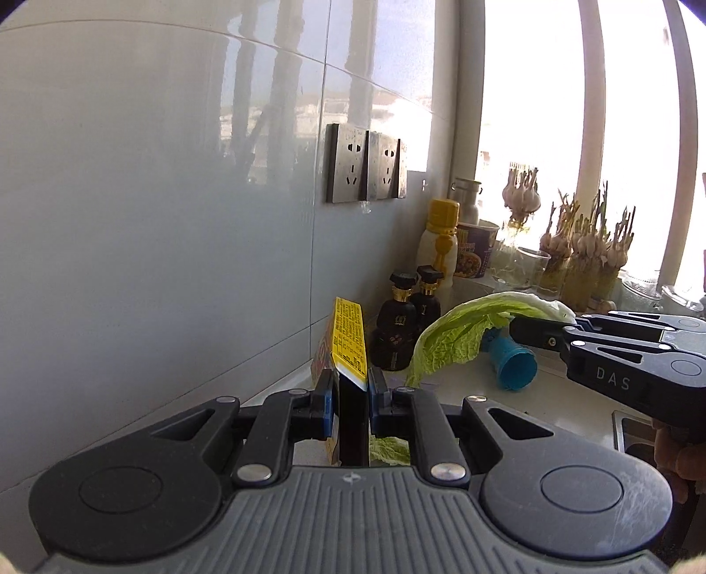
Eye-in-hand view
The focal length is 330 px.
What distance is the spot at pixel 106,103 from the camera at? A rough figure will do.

14cm

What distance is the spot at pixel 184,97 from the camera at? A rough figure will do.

19cm

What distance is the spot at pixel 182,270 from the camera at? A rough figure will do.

24cm

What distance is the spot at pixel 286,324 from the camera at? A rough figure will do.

37cm

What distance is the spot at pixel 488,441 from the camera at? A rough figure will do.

7cm

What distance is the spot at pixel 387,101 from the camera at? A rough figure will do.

40cm

